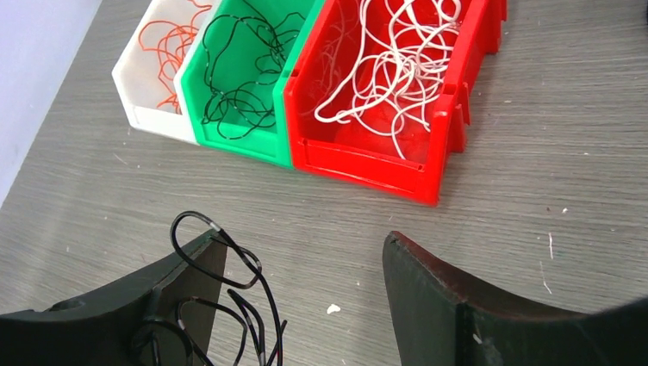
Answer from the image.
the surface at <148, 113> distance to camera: 39.8 cm
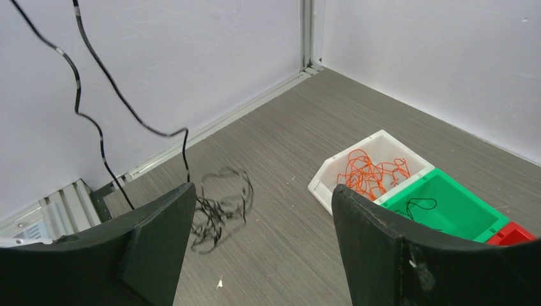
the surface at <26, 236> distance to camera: 54.2 cm
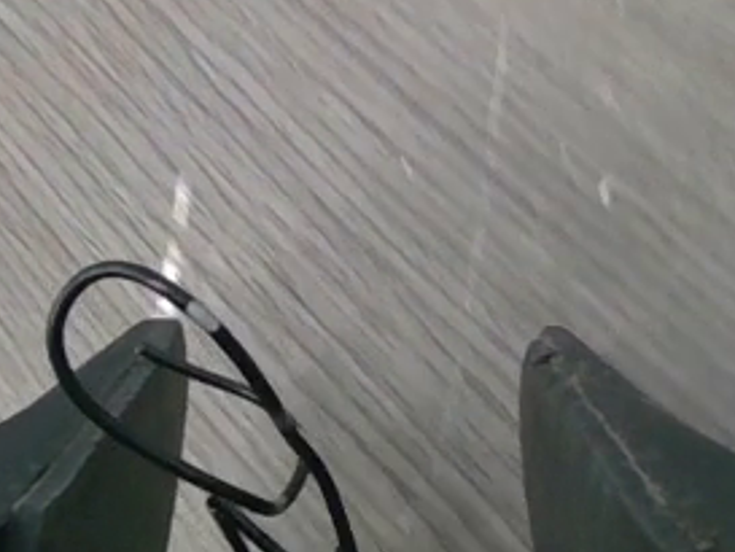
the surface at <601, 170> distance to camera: 18.0 cm
